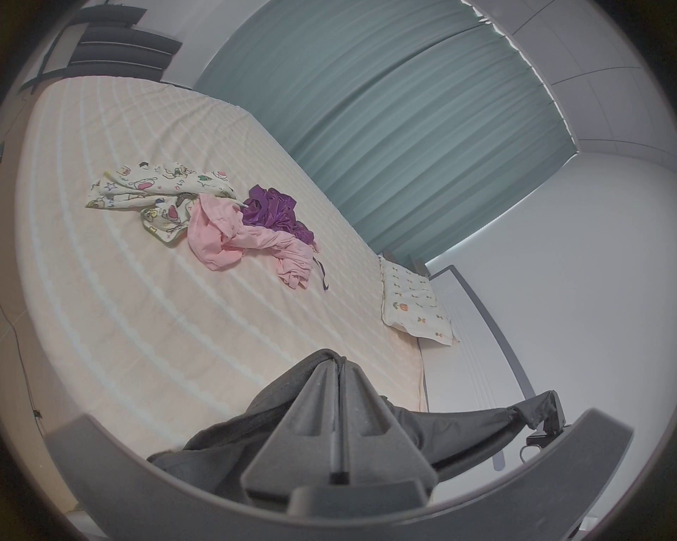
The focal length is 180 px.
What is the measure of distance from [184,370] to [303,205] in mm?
810

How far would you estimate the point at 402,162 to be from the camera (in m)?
1.340

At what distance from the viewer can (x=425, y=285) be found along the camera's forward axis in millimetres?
1225

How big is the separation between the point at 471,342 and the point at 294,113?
81.65 inches

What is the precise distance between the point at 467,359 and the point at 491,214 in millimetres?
1412

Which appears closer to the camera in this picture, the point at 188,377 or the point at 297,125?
the point at 188,377

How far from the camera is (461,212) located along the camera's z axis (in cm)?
142.0

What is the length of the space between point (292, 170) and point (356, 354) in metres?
1.073

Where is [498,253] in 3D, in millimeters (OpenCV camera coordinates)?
(1145, -124, 1044)

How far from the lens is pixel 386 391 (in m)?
0.547

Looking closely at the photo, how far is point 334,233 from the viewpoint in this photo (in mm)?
972

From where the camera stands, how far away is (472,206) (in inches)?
53.85

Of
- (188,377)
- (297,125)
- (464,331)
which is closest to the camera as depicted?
(188,377)

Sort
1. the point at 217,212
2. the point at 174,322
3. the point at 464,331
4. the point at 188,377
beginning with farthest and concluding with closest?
the point at 464,331 → the point at 217,212 → the point at 174,322 → the point at 188,377

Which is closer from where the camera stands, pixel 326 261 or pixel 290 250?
pixel 290 250

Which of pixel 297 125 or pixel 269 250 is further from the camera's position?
pixel 297 125

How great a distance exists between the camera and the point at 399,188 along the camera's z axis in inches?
56.89

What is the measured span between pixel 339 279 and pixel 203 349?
54.1 centimetres

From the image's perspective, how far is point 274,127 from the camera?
4.427ft

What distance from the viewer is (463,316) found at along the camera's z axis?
886 mm

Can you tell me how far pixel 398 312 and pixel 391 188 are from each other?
1105 mm

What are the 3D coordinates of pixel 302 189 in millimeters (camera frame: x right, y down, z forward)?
(-202, -465, 990)

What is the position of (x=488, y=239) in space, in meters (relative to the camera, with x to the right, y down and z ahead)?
(1.231, -0.255, 1.226)
